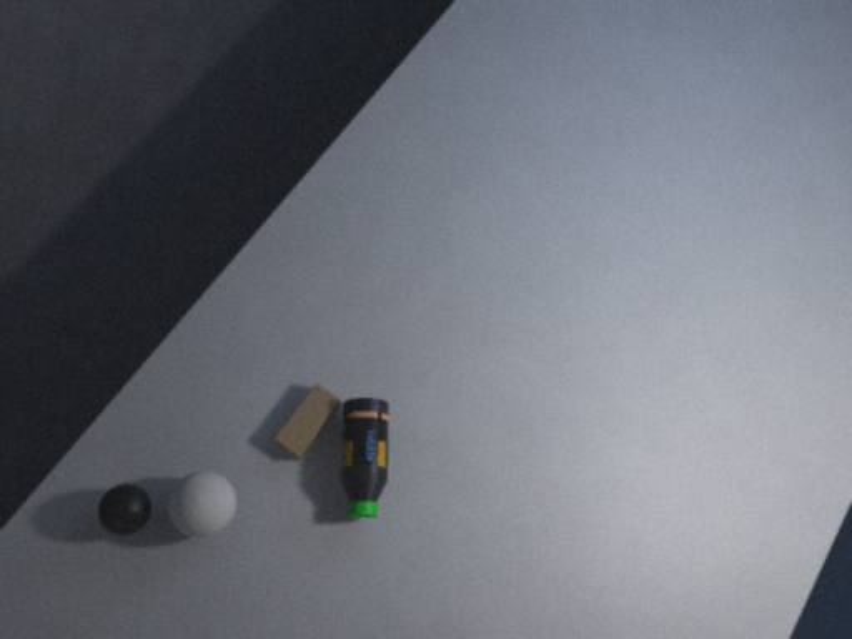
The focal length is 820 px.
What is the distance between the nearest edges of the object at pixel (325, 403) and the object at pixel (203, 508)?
approximately 6.4 cm
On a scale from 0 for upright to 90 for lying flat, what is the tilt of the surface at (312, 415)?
approximately 90 degrees
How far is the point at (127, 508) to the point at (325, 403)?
approximately 22.4 cm
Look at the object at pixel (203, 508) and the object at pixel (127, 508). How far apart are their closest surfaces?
approximately 2.0 cm
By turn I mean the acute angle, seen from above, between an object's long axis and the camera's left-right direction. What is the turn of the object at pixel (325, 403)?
approximately 56 degrees
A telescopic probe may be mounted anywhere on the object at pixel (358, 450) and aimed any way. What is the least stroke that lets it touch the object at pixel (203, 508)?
approximately 10.8 cm
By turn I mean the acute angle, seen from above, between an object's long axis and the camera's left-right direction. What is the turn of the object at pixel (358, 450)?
approximately 90 degrees
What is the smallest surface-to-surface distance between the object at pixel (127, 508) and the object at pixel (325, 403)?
approximately 13.7 cm
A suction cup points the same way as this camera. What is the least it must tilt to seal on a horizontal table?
approximately 21 degrees
